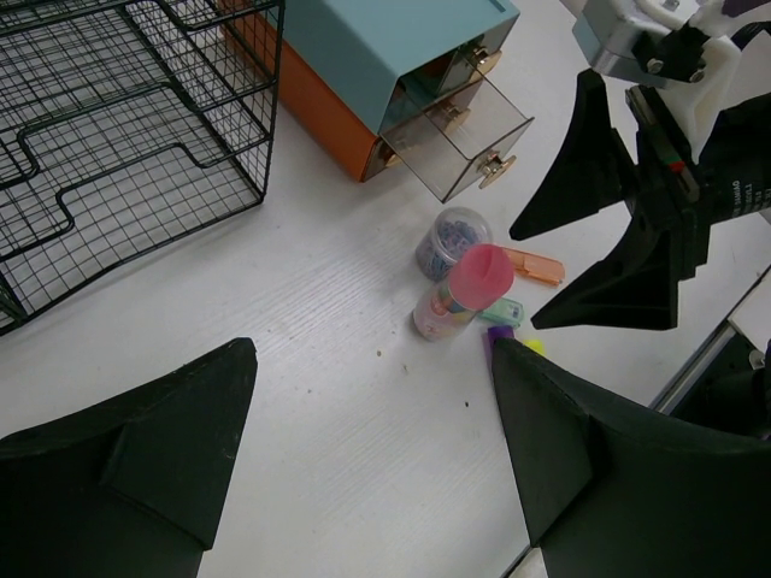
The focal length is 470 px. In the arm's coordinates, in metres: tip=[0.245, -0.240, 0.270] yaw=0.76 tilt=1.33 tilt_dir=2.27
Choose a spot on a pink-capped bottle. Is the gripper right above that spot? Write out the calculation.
Pink-capped bottle: at (480, 279)
Spot straight below the gripper: (300, 446)
Offset right in the image ~ 0.107 m
Offset up in the image ~ 0.101 m
Image right, in the arm's axes = (cos(yaw), sin(yaw)) = (cos(0.76), sin(0.76)) = (0.725, 0.689)
Image up, in the arm's axes = (-sin(yaw), cos(yaw)) = (-0.689, 0.725)
Move = offset right * image right + offset up * image up = 0.107 * (0.725, 0.689) + 0.101 * (-0.689, 0.725) = (0.008, 0.147) m
Target = tip + move = (0.245, -0.240) + (0.008, 0.147) = (0.253, -0.093) m
Length of the move = sqrt(0.008**2 + 0.147**2) = 0.147 m
Lined up (within 0.02 m)? 0.147 >= 0.02, so no
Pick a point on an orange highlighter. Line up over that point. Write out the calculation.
Orange highlighter: at (545, 270)
Spot straight below the gripper: (300, 446)
Offset right in the image ~ 0.240 m
Offset up in the image ~ 0.183 m
Image right, in the arm's axes = (cos(yaw), sin(yaw)) = (cos(0.76), sin(0.76)) = (0.725, 0.689)
Image up, in the arm's axes = (-sin(yaw), cos(yaw)) = (-0.689, 0.725)
Move = offset right * image right + offset up * image up = 0.240 * (0.725, 0.689) + 0.183 * (-0.689, 0.725) = (0.048, 0.298) m
Target = tip + move = (0.245, -0.240) + (0.048, 0.298) = (0.293, 0.058) m
Length of the move = sqrt(0.048**2 + 0.298**2) = 0.302 m
Already lined up (within 0.02 m)? 0.302 >= 0.02, so no
